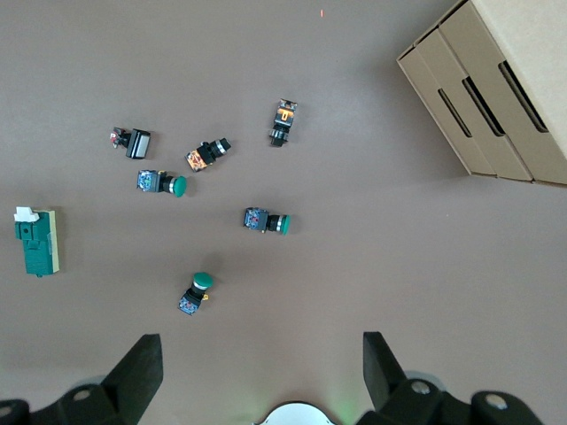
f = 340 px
From where the picture was taken, the surface at x=423, y=212 is about 623 mm away.
From the viewpoint of this photo, the surface at x=533, y=302 is 648 mm away.
In this photo, of the surface at x=64, y=353 and the surface at x=176, y=50, the more distant one is the surface at x=64, y=353.
In this image, the depth of the surface at x=107, y=235 is roughly 650 mm.
From the viewpoint of this photo, the surface at x=288, y=16 is 568 mm away.
The camera is separated from the surface at x=47, y=242 by 630 mm.
